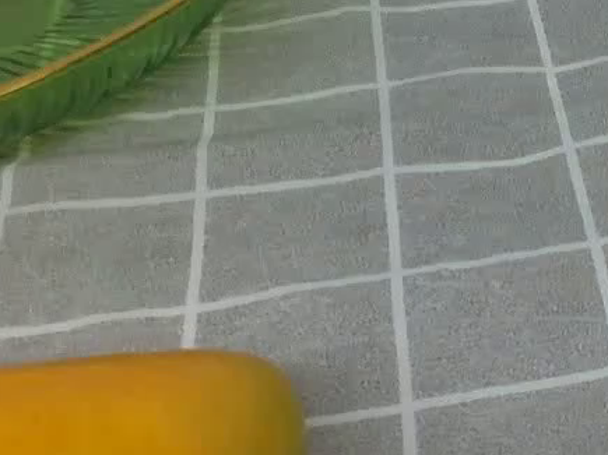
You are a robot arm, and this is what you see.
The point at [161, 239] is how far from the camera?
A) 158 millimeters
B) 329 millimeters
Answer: B
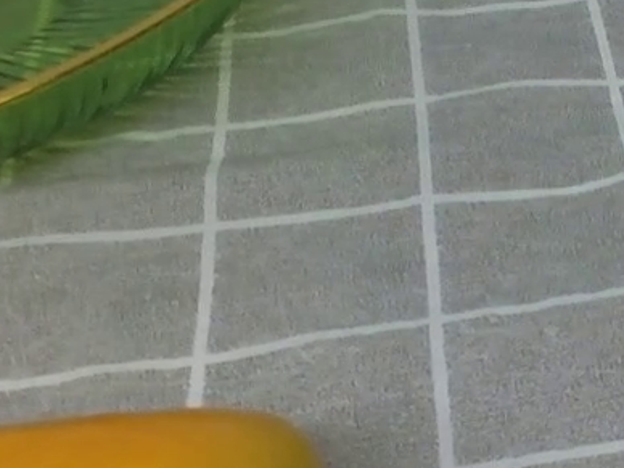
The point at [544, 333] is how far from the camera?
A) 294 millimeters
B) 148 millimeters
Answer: A
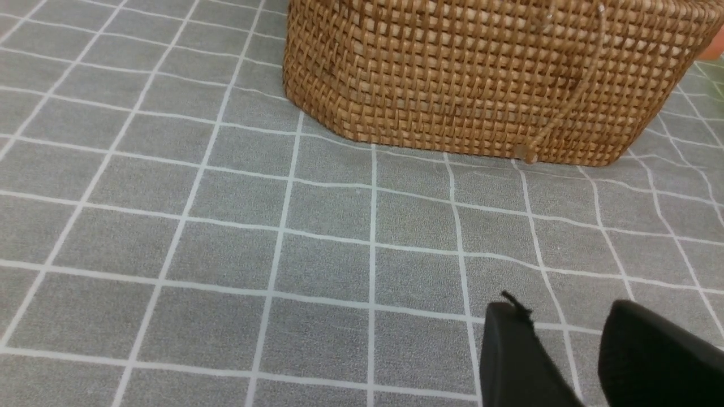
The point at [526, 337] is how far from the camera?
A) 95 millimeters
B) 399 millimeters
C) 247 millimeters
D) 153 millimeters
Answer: A
